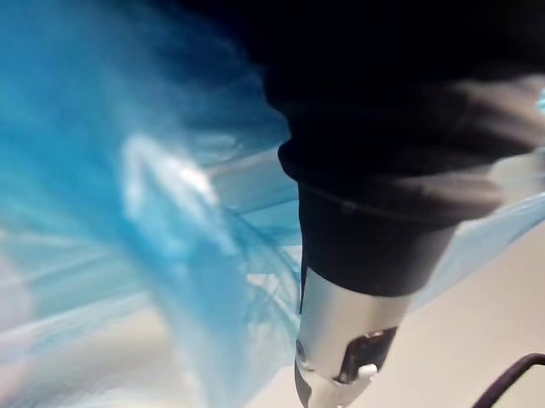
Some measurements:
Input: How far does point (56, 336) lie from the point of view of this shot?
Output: 14.0 cm.
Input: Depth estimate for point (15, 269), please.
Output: Somewhere near 12.1 cm.
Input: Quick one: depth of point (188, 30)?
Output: Roughly 12.1 cm.
